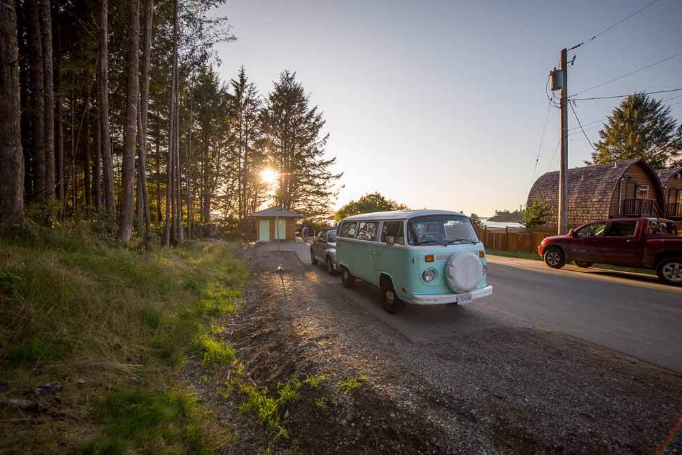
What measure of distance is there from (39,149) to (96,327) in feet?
29.5

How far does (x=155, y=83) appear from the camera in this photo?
46.3 ft

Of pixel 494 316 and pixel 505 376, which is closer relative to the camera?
pixel 505 376

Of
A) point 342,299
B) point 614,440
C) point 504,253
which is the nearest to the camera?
point 614,440

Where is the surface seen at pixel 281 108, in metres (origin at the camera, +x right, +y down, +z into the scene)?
(-7.49, -14.89, 34.66)

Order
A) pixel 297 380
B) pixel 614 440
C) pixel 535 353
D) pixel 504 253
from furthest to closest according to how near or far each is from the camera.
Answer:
pixel 504 253 → pixel 535 353 → pixel 297 380 → pixel 614 440

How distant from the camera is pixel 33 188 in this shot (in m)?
11.1

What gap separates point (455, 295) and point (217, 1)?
603 inches

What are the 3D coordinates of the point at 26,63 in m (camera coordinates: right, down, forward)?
(-13.38, -6.98, 11.77)

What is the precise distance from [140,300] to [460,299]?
232 inches

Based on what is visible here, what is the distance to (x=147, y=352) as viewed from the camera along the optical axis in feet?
12.9

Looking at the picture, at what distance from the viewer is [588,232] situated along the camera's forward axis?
34.8 feet

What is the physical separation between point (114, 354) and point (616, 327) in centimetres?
809

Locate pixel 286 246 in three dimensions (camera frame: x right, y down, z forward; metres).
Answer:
(-4.45, 1.57, 22.69)

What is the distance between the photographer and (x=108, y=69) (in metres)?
13.3

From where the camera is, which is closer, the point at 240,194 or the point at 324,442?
the point at 324,442

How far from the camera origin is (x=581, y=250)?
34.7ft

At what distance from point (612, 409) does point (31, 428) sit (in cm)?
516

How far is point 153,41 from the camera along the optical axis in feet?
45.2

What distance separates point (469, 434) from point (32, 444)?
3.40 meters

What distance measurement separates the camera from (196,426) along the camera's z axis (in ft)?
8.65

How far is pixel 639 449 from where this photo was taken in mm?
2307
